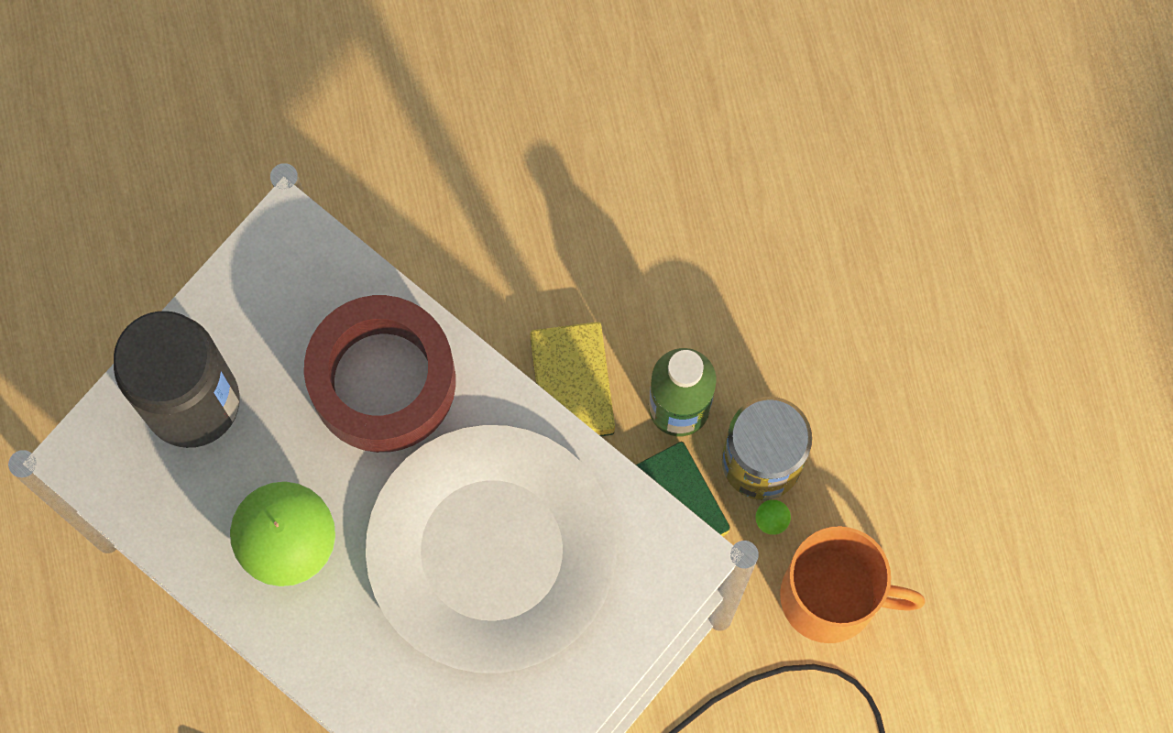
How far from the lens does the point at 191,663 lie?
89.84 inches

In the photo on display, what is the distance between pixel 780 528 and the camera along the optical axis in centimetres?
228.6

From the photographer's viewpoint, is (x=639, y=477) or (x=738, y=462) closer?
(x=639, y=477)

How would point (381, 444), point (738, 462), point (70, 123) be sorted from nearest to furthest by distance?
point (381, 444)
point (738, 462)
point (70, 123)

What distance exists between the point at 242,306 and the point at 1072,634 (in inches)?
32.43

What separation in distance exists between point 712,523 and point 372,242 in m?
0.416

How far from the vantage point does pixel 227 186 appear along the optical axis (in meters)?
2.387

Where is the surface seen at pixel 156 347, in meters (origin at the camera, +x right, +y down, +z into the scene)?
(-0.310, -0.014, 1.827)

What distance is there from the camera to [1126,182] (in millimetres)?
2388

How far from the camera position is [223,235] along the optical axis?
2.376 meters

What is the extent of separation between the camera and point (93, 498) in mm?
1950

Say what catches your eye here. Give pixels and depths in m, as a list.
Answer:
- plate [490, 549]: 1.937 m
- ball [772, 517]: 2.281 m

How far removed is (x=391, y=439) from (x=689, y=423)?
437 millimetres

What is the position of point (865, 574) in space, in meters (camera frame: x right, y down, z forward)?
(0.253, 0.189, 2.297)

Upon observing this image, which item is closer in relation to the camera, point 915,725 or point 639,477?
point 639,477

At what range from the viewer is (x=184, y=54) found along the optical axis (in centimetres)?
241.8

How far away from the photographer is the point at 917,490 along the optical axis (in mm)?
2319
